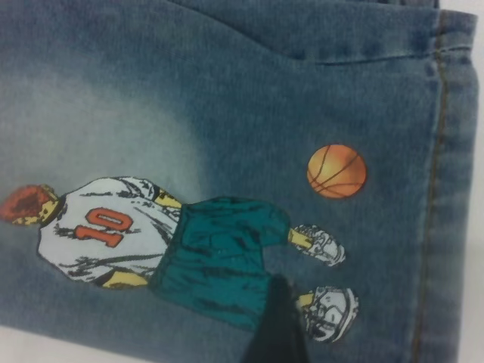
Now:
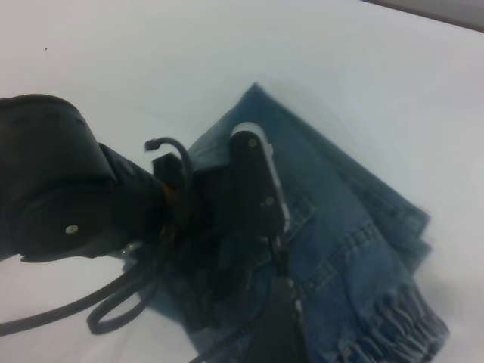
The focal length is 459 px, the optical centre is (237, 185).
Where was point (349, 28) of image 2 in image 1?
out of view
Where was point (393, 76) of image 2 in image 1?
out of view
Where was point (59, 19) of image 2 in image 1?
out of view
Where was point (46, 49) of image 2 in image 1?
out of view
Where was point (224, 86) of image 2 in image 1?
out of view
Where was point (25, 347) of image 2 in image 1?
out of view
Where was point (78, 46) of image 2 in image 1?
out of view
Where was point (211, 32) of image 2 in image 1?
out of view
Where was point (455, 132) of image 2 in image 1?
out of view
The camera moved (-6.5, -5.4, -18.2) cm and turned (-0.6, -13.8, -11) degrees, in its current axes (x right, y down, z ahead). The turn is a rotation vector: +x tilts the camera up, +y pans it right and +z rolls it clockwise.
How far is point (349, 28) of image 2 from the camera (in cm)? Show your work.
Match in image 1: out of view, so can't triangulate
Estimated depth ≈ 50.0 cm
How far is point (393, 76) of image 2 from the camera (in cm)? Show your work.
Match in image 1: out of view, so can't triangulate
Estimated depth ≈ 46.8 cm
